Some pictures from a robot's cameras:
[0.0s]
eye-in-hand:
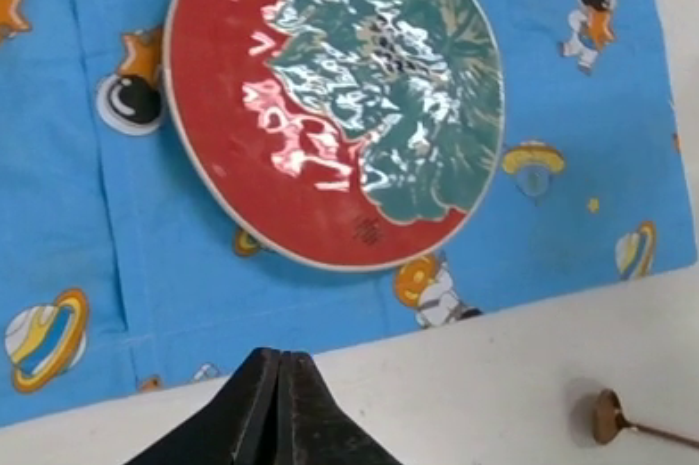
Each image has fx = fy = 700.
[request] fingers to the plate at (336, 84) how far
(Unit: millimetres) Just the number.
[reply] 296
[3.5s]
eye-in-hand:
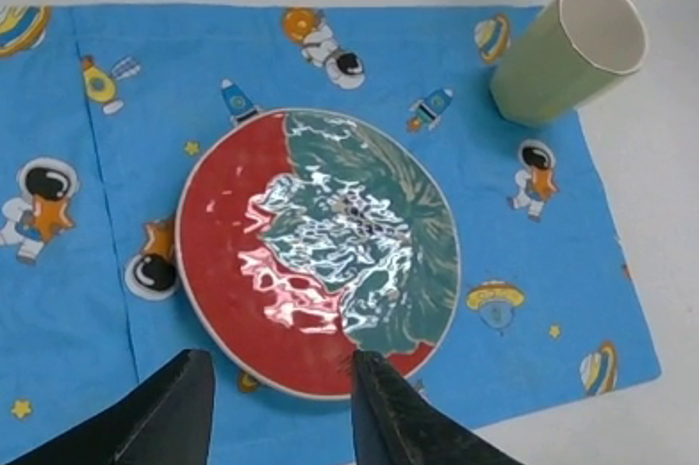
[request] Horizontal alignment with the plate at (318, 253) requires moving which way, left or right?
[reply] right
